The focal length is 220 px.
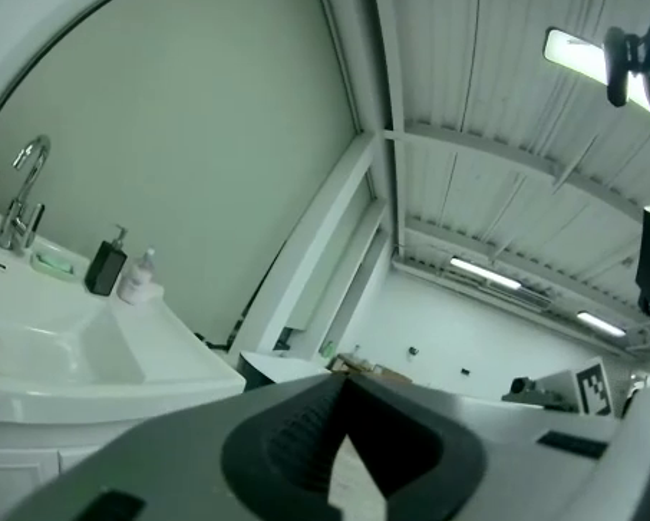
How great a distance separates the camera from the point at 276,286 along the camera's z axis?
143.3 cm

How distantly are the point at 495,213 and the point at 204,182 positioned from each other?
108.31 inches

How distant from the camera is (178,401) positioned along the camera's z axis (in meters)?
0.298

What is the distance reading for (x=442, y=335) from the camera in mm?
3260

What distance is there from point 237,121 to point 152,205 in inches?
20.39

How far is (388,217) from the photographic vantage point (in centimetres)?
282.0

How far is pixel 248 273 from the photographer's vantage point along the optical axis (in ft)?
4.381

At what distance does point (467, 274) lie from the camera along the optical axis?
325.9 cm

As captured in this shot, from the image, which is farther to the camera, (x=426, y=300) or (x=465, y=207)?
(x=426, y=300)

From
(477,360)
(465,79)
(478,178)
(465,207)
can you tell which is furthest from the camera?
(477,360)

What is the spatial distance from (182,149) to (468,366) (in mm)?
4328

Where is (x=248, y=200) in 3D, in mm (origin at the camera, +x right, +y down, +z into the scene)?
(-410, -323, 1128)

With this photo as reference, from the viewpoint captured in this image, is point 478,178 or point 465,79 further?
point 478,178

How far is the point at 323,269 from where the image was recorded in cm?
209.2

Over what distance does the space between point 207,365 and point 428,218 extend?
3.077m

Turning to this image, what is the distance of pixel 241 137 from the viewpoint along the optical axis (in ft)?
3.073

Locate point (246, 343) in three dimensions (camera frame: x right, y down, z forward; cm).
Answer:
(-52.8, 54.3, 134.8)
